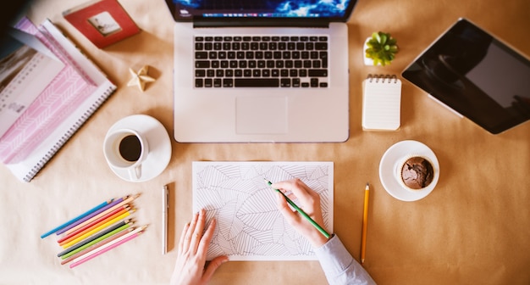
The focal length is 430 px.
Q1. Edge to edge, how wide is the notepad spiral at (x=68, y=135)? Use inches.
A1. 0.6 inches

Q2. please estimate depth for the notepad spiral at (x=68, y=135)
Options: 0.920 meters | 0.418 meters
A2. 0.920 meters

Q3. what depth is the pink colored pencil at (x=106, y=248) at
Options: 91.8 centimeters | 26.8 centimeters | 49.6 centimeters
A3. 91.8 centimeters

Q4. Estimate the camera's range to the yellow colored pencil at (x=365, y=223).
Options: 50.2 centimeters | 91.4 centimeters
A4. 91.4 centimeters

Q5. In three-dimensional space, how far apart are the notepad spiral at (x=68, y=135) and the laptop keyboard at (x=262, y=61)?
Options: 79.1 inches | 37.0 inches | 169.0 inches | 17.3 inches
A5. 17.3 inches

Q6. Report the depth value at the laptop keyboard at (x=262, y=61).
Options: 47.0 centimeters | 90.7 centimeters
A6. 90.7 centimeters

